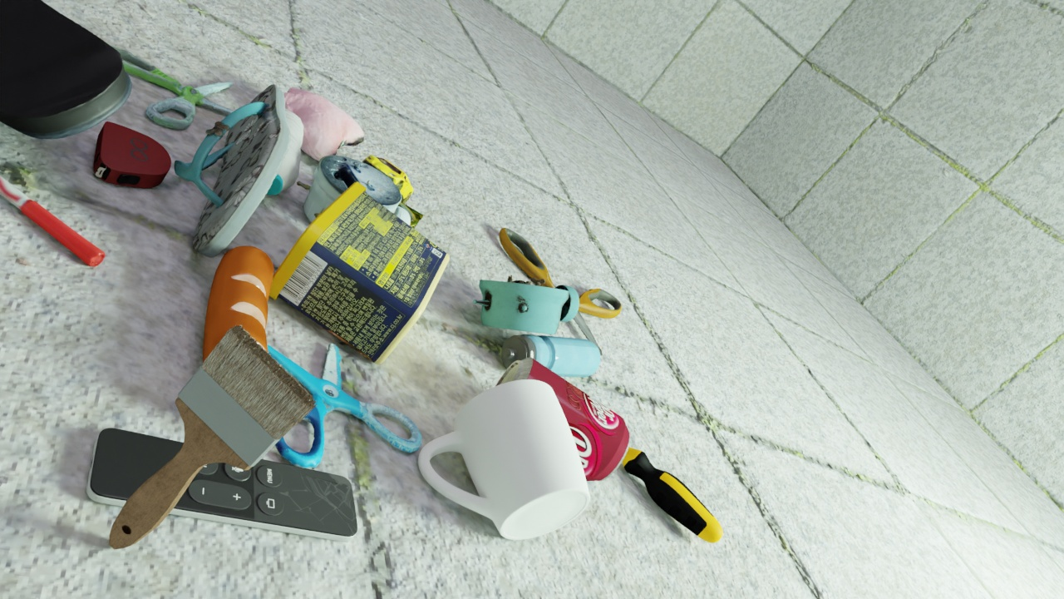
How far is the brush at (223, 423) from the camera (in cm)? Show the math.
Opposite edges: (284, 369), (109, 544)
Real size across the view ≈ 10.8 cm
Apparent size = √((284 - 109)² + (544 - 369)²) = 247 px
Focal length ≈ 760 px
Depth = focal length · real size / apparent size = 760 · 10.8 / 247 = 33.2 cm
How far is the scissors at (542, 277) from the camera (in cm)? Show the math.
Opposite edges: (498, 235), (618, 314)
Real size across the view ≈ 17.7 cm
Apparent size = √((618 - 498)² + (314 - 235)²) = 144 px
Depth = focal length · real size / apparent size = 760 · 17.7 / 144 = 93.4 cm
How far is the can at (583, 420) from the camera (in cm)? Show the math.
Opposite edges: (515, 361), (614, 469)
Real size across the view ≈ 12.3 cm
Apparent size = √((614 - 515)² + (469 - 361)²) = 147 px
Depth = focal length · real size / apparent size = 760 · 12.3 / 147 = 63.6 cm
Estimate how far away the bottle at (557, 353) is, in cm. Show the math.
Opposite edges: (501, 351), (601, 360)
Real size across the view ≈ 9.9 cm
Apparent size = √((601 - 501)² + (360 - 351)²) = 100 px
Depth = focal length · real size / apparent size = 760 · 9.9 / 100 = 75.2 cm
